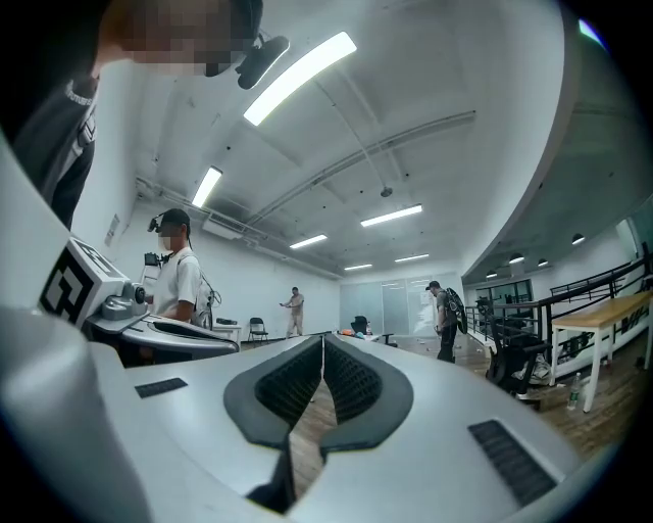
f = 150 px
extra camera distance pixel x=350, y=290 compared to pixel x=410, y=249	1.42 m
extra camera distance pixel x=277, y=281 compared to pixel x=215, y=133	3.62 m
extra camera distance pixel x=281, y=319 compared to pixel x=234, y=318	1.24 m
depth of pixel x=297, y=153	2.28 m
